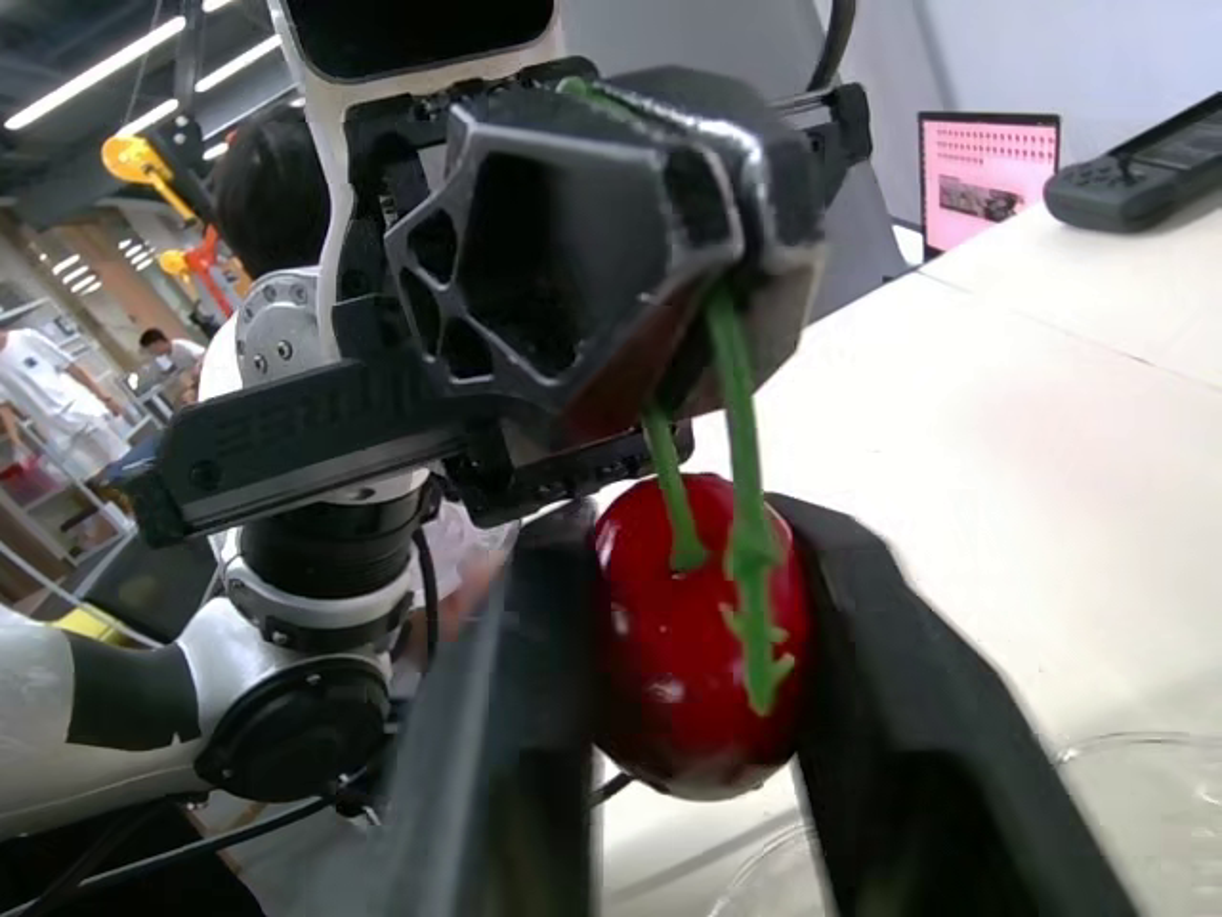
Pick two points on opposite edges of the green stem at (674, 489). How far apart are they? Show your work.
Real span ≈ 1.5 cm
Edges: (658, 408), (690, 567)
Span in the image = √((690 − 658)² + (567 − 408)²) = 162 px
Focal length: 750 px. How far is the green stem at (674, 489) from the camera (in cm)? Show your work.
Distance = focal length × real span / span in the image = 750 × 1.5 / 162 = 6.9 cm
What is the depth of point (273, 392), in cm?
10.4
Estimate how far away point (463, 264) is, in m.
0.07
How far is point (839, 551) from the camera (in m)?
0.07
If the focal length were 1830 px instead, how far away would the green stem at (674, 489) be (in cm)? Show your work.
Distance = focal length × real span / span in the image = 1830 × 1.5 / 162 = 16.9 cm
